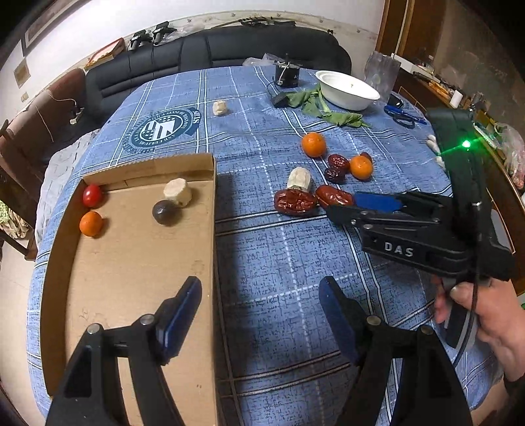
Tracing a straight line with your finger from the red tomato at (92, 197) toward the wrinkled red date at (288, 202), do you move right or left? right
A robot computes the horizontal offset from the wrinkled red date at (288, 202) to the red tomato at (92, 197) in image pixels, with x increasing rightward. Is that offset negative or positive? negative
